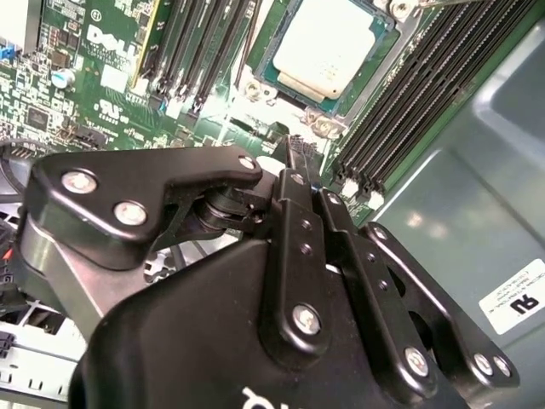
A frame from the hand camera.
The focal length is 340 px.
[request] Give me the depth of the point at (374, 325). Give it in inches.
[reply] 3.0 inches
[request] the point at (159, 67) further from lens than the point at (474, 313)
Return a boolean.
[reply] True
[request] Of the point at (291, 156) and the point at (317, 283), which has the smaller depth?
[reply] The point at (317, 283)
[request] What distance is there between the point at (474, 313) and the point at (471, 324)? Give it in inches.
[reply] 2.0 inches
